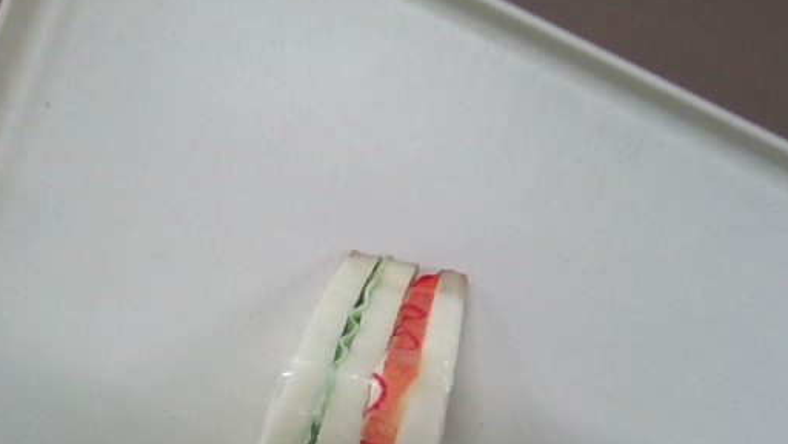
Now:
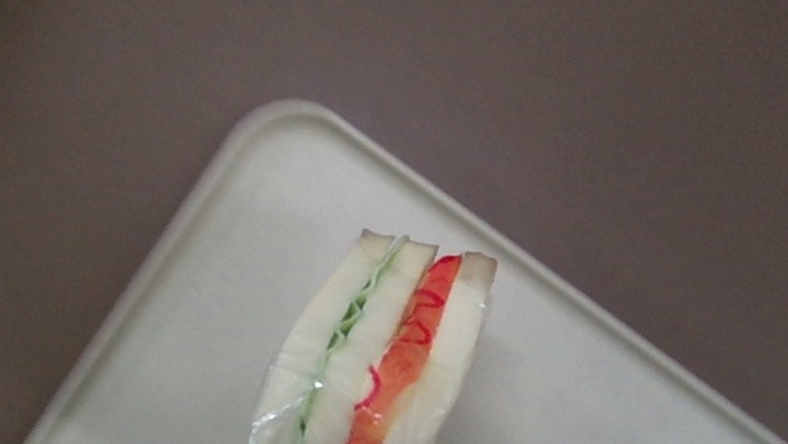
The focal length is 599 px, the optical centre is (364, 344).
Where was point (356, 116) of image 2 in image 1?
out of view
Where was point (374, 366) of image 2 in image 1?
moved
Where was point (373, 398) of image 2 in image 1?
moved
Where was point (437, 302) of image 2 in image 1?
moved
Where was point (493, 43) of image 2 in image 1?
out of view
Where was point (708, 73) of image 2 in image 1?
out of view
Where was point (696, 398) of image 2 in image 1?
[668, 124]
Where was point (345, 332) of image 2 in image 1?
moved
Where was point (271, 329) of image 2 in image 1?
[151, 145]
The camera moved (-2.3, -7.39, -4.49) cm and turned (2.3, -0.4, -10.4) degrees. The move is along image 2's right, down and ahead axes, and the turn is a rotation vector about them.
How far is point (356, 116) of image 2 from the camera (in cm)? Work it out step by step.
In image 1: out of view, so can't triangulate
Depth by eye ≈ 27.1 cm
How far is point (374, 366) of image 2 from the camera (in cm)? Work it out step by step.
In image 1: it moved, so can't triangulate
Depth by eye ≈ 14.0 cm
